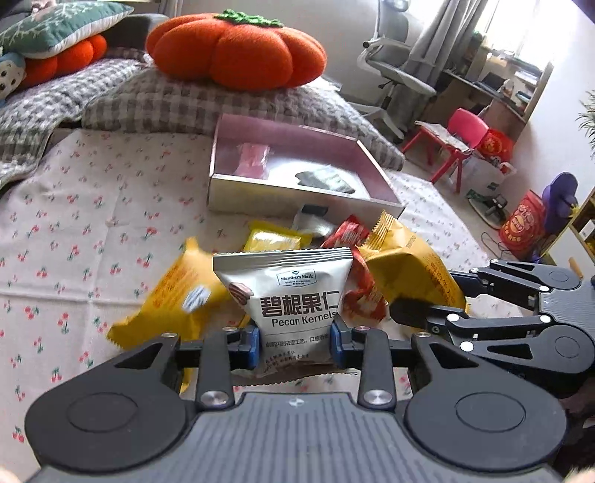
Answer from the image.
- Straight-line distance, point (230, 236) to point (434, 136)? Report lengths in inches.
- ~59.6 inches
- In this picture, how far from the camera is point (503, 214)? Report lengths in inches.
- ~54.0 inches
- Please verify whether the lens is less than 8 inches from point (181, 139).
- no
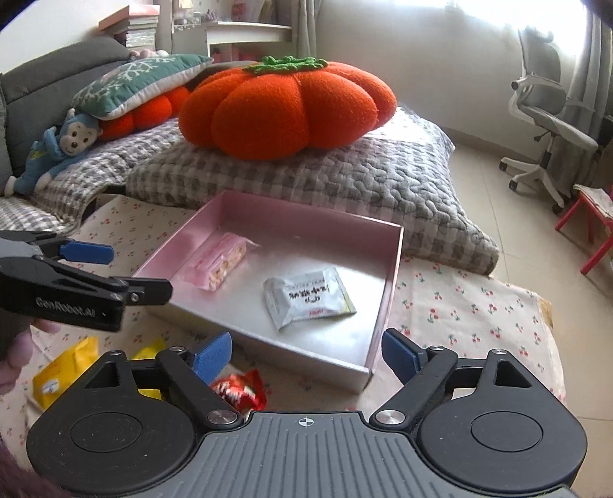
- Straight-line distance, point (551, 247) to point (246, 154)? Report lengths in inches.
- ~51.4 inches
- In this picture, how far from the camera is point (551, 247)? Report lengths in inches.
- ~36.7 inches
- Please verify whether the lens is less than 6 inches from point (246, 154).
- no
